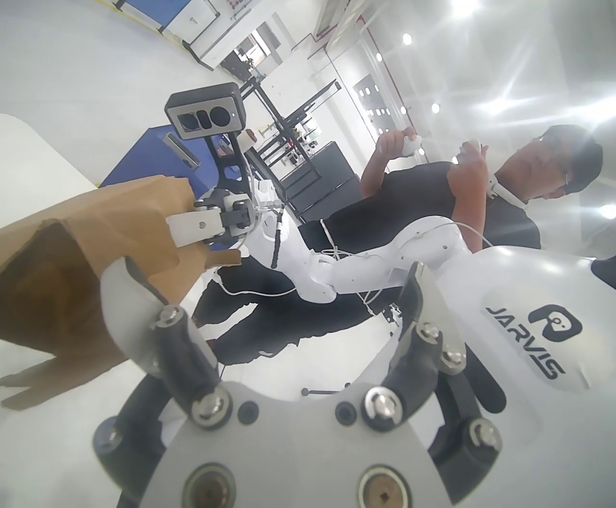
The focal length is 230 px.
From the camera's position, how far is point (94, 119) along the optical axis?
159.5 centimetres

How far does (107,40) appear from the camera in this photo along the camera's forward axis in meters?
2.357

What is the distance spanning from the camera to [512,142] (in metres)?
4.086

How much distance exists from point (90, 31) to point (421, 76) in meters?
6.105

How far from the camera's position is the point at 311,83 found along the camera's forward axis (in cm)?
619.8

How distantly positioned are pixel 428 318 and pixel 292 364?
218.4 cm

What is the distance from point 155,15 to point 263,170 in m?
4.430

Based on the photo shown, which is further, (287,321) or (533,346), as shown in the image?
(287,321)

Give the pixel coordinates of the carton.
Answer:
(62, 270)

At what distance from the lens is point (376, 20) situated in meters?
5.238

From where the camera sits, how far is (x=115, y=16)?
9.275ft

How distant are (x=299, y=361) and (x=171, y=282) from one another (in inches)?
87.56

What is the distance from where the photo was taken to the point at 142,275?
92 mm

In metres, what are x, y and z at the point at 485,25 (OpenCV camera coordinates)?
(3.110, -3.815, 3.349)

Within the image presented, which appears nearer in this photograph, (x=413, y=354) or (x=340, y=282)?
(x=413, y=354)

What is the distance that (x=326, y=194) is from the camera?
4.180m

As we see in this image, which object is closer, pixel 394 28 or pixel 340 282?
pixel 340 282

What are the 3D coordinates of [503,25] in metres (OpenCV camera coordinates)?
(3.248, -3.637, 3.140)
